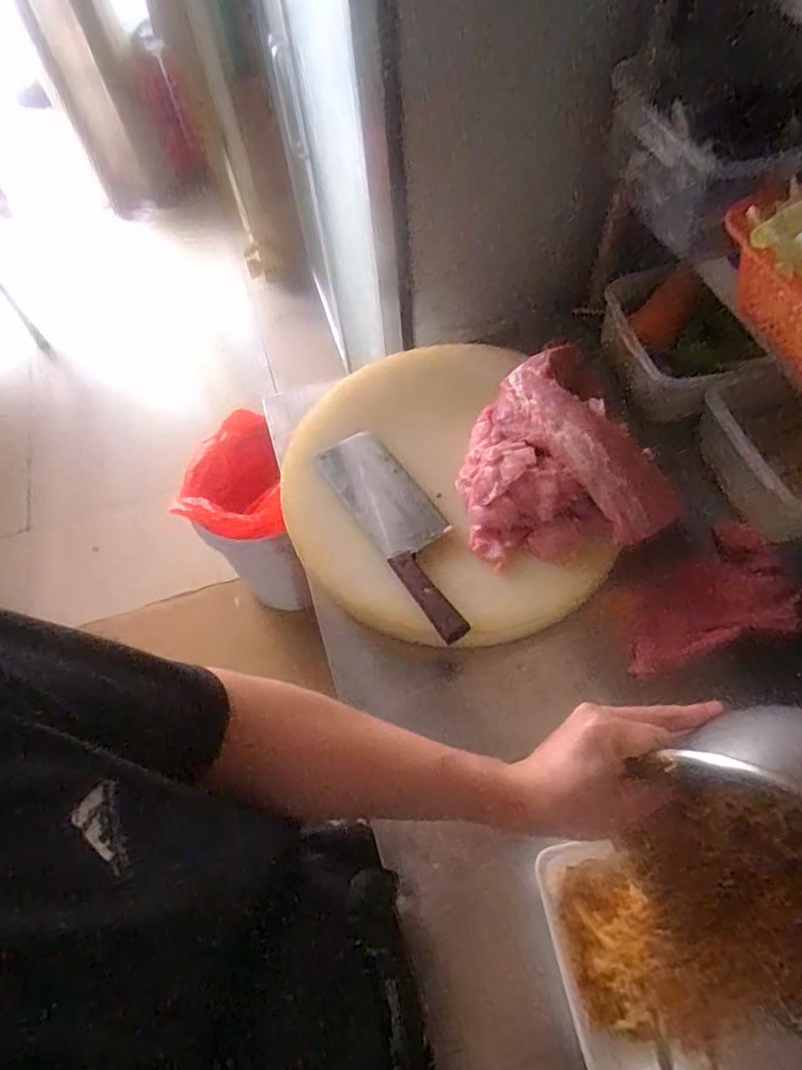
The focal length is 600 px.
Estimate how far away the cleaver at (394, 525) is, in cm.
69.2
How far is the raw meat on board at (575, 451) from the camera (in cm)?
67.9
